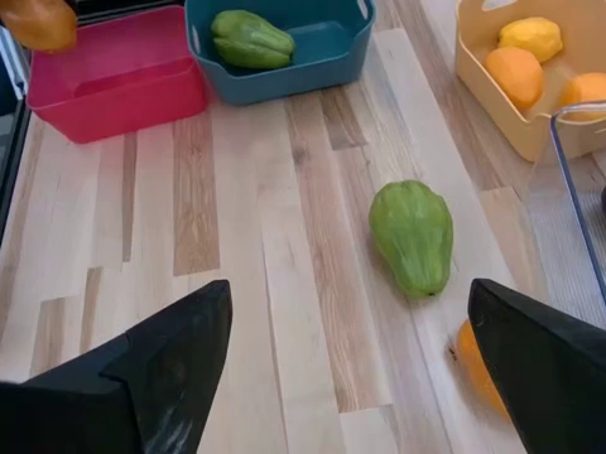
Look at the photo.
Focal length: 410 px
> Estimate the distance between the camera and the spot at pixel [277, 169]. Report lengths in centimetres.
around 44.8 centimetres
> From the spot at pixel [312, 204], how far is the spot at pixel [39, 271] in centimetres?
around 28.2 centimetres
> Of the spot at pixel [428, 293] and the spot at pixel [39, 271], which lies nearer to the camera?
the spot at pixel [428, 293]
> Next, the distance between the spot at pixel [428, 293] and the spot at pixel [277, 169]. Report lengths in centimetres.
around 20.8 centimetres
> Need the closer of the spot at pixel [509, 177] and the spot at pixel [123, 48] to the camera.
the spot at pixel [509, 177]
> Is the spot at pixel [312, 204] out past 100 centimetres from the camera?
no
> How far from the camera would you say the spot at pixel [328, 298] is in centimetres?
around 37.0 centimetres
